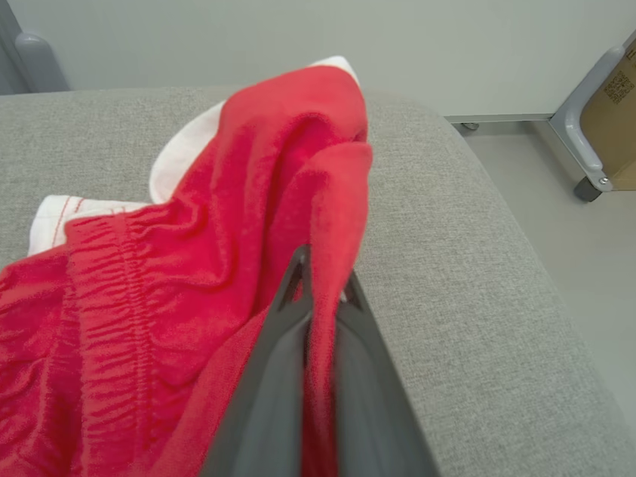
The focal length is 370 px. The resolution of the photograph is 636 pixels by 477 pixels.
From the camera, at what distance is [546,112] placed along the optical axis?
75.7 cm

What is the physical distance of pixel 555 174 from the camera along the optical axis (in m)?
0.771

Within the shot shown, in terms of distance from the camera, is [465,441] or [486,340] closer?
[465,441]

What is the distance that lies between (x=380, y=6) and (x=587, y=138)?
0.523 metres

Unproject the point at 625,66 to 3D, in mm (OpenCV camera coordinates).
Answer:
(540, -302, 640)

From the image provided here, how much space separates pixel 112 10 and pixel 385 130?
0.402m

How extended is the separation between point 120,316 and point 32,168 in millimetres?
114

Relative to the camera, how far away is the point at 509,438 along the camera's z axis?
158mm

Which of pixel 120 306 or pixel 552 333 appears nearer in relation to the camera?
pixel 120 306

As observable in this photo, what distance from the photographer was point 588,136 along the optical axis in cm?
73.2

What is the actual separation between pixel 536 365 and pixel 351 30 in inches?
19.31

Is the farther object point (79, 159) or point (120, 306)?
point (79, 159)

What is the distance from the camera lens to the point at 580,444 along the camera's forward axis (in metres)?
0.163

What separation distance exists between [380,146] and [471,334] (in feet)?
0.398

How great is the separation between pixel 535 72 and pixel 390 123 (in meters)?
0.566

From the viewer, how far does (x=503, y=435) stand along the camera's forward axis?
158 millimetres

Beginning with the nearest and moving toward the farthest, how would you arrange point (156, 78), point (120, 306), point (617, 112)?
point (120, 306) → point (156, 78) → point (617, 112)

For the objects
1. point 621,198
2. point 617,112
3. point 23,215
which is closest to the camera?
point 23,215

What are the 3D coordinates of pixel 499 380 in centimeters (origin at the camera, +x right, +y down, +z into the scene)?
(8.1, 6.4, 17.1)

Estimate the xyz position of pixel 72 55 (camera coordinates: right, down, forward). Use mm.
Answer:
(-321, -240, 458)

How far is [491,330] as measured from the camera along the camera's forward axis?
0.184 meters

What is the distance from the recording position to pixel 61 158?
174mm

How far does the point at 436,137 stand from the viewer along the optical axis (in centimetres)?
25.2
